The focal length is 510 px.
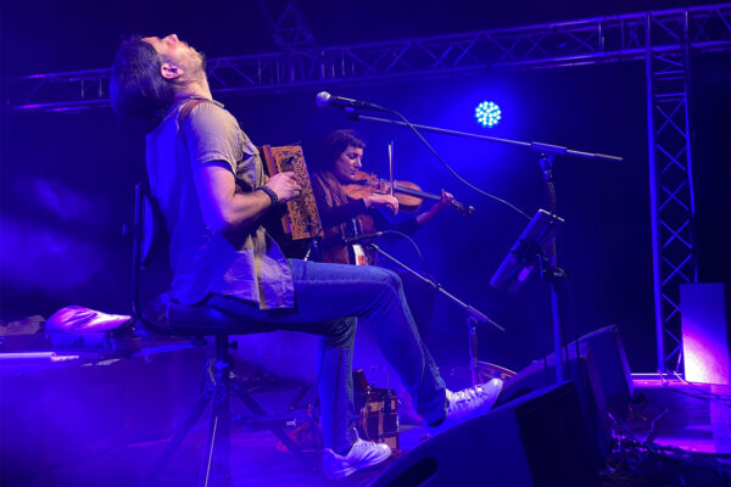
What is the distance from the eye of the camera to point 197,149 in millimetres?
1688

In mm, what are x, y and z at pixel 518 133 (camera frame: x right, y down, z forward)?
(1711, -1234, 5707)

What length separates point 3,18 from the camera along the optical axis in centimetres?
507

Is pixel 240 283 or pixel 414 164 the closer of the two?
pixel 240 283

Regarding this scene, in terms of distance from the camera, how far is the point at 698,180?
4.95 m

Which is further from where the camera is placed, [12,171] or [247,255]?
[12,171]

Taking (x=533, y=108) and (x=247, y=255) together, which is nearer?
(x=247, y=255)

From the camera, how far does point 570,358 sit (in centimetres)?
229

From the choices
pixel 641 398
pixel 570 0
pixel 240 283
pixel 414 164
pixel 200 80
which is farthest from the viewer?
pixel 414 164

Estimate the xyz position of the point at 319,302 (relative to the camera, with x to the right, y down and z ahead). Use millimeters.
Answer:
(-162, 210, 1809)

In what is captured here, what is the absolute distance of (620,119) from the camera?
551 centimetres

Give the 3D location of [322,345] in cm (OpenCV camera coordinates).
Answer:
(-17, 40, 200)

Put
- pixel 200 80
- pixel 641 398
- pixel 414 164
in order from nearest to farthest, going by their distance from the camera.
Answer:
pixel 200 80
pixel 641 398
pixel 414 164

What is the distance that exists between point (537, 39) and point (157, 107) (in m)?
4.51

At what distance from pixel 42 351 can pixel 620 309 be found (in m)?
5.15

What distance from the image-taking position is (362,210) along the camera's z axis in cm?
383

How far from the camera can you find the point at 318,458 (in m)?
2.45

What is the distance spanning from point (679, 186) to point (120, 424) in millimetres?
5066

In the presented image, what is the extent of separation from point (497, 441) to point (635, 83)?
215 inches

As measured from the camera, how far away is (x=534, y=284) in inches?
219

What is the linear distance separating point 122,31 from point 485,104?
4.03 m

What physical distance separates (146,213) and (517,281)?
1.72 meters

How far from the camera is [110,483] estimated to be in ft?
7.06
